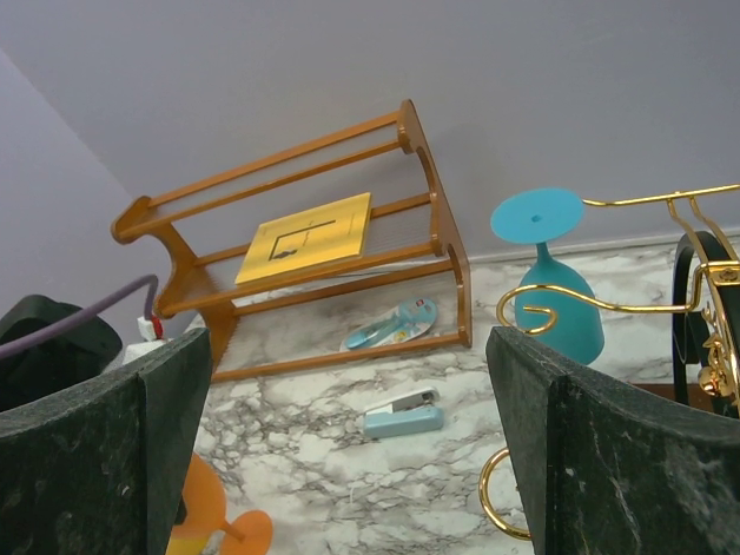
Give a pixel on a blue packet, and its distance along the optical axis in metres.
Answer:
[389,326], 0.732 metres

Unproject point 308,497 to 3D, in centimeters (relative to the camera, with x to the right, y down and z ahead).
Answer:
(-7.8, 27.7, 58.1)

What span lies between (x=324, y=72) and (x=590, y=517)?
683 mm

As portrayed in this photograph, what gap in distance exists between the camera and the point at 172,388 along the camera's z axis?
0.384 ft

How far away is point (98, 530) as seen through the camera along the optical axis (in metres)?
0.084

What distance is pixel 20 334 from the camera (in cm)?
29.6

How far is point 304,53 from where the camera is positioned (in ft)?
2.152

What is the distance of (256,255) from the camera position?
2.461 feet

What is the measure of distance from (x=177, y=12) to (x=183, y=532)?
682mm

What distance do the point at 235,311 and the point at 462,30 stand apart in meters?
0.651

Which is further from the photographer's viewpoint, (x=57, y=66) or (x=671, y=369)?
(x=57, y=66)

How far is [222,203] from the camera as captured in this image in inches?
26.06

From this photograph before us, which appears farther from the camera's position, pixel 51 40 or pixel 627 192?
pixel 51 40

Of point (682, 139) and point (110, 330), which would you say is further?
point (682, 139)

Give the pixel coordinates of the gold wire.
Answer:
(651, 200)

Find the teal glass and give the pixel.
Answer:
[557, 312]

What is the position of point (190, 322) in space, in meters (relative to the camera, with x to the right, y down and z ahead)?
(-0.401, 0.100, 1.034)

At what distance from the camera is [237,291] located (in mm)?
714

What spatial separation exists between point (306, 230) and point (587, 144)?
0.425 m

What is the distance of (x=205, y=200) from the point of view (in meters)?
0.720
